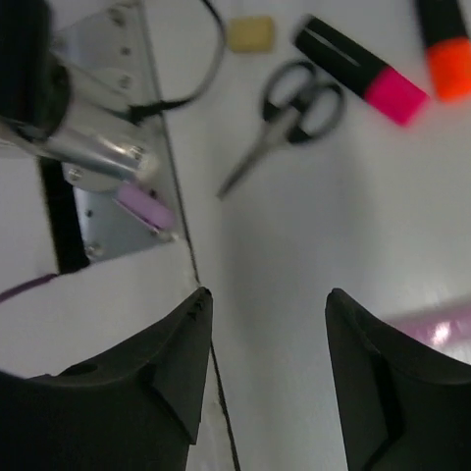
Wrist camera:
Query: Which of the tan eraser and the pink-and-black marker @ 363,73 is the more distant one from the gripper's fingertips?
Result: the tan eraser
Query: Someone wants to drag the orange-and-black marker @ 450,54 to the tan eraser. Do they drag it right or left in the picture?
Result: left
